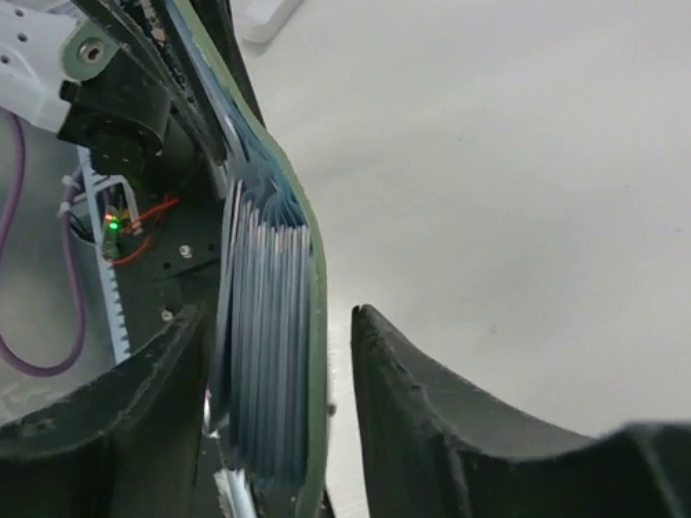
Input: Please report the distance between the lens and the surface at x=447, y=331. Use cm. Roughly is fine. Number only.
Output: 42
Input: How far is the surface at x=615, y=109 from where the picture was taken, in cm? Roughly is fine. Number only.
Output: 45
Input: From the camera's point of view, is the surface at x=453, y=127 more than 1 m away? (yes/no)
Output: No.
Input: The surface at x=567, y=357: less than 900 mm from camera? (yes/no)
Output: Yes.
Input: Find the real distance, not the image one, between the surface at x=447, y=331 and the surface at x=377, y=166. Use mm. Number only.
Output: 142
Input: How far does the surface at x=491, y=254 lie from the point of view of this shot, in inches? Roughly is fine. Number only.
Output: 17
